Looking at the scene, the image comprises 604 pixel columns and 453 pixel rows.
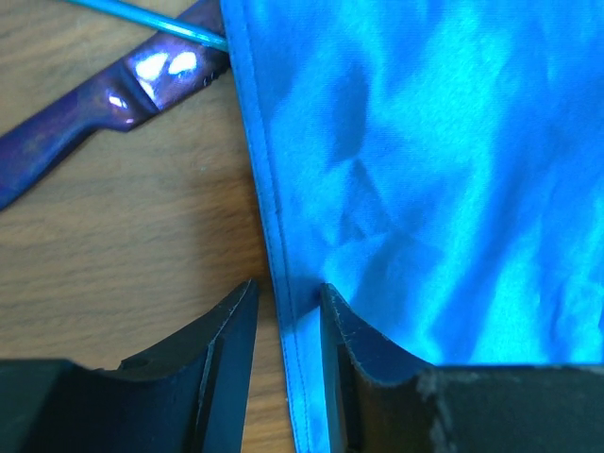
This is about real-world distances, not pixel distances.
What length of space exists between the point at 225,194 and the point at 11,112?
7.0cm

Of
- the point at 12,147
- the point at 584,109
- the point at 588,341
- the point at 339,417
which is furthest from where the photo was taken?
the point at 588,341

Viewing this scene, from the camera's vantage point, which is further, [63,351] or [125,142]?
[63,351]

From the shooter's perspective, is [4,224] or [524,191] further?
[524,191]

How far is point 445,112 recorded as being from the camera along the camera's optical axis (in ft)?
0.447

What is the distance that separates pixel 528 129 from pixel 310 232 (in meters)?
0.096

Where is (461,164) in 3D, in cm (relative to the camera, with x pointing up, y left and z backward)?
(2.6, -6.0, -14.4)

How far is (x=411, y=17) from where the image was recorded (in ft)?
0.398

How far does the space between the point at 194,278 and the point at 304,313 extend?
0.157 ft

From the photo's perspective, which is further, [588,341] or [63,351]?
[588,341]

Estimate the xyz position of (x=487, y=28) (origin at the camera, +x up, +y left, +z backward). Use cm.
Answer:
(7.0, -6.3, -12.7)

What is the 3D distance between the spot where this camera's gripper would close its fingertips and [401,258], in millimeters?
50

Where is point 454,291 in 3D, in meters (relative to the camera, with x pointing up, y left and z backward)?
(-0.028, -0.066, -0.166)

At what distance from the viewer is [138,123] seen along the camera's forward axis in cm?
11.8

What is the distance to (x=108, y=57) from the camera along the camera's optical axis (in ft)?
0.367

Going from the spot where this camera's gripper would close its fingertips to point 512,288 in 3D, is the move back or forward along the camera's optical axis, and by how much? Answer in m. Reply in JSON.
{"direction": "forward", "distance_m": 0.026}

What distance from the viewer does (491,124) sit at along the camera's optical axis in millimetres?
141

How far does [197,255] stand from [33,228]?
0.188 feet

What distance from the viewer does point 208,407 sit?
7.1 centimetres

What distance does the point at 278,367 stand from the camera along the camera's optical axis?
16.8 centimetres

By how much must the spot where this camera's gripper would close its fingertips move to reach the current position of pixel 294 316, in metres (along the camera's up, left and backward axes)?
(-0.013, -0.003, -0.009)

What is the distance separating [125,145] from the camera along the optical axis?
0.123 meters

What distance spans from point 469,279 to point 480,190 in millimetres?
42

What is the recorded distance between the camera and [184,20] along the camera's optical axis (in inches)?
4.32

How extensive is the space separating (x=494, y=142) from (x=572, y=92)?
0.035 meters

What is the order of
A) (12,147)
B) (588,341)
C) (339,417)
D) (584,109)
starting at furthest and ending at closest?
(588,341) > (584,109) > (12,147) > (339,417)

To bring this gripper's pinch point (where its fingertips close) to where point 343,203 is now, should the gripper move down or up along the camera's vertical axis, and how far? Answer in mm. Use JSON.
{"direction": "up", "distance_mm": 35}
